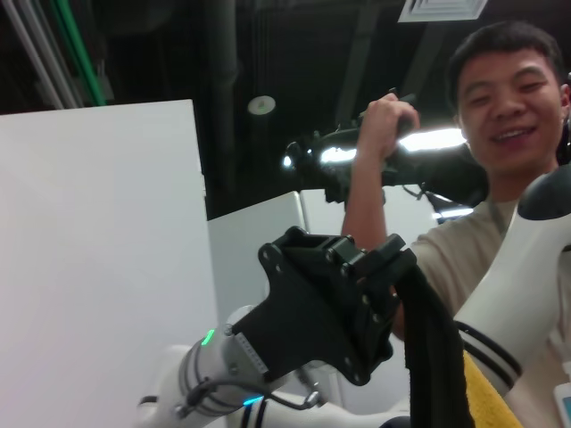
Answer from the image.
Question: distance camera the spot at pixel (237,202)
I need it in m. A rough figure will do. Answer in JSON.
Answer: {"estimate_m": 4.97}

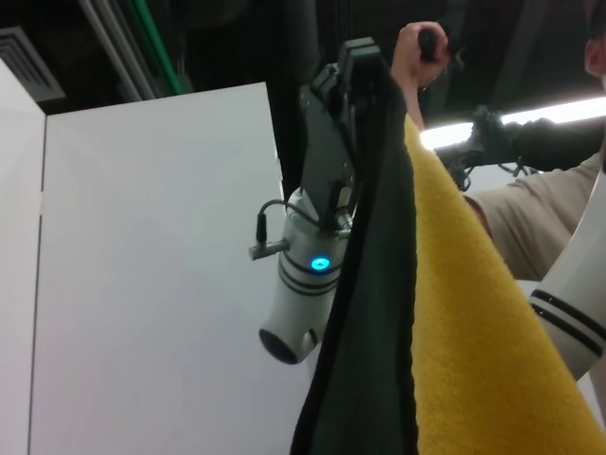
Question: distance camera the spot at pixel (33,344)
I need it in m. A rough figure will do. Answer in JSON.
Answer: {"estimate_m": 0.88}

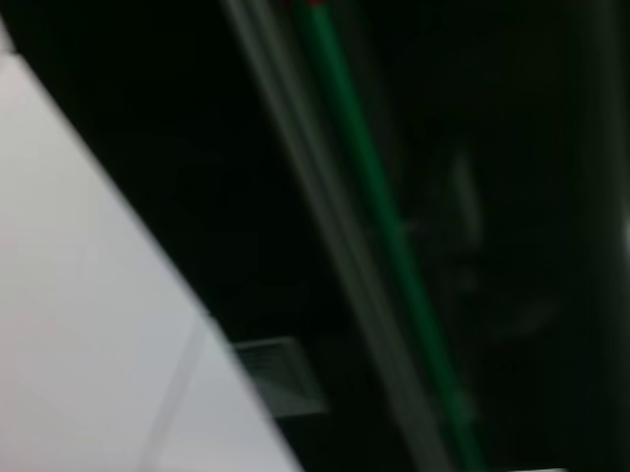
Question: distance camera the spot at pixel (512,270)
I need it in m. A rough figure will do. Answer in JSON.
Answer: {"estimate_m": 2.91}

